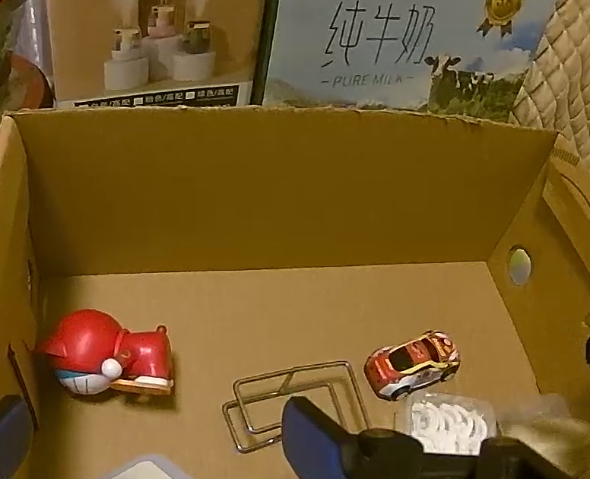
**At what distance from the camera does the clip located at (x=283, y=372) appear?
[1] 50 cm
[2] 33 cm**
[2] 33 cm

**Camera distance of the box located at (x=261, y=182)?
[1] 125 cm
[2] 16 cm
[3] 63 cm
[4] 32 cm**
[4] 32 cm

**Is point (x=410, y=316) more remote from the camera than point (x=156, y=217)?
[1] Yes
[2] No**
[1] Yes

**How far would I have to move to get from the box located at (x=261, y=182) to point (x=410, y=316) in a straight line?
[1] 14 cm
[2] 28 cm
[3] 53 cm
[4] 103 cm**
[1] 14 cm

**Work out how far point (x=537, y=185) is from the clip located at (x=283, y=372).
[1] 8 cm
[2] 15 cm
[3] 21 cm
[4] 11 cm**
[3] 21 cm

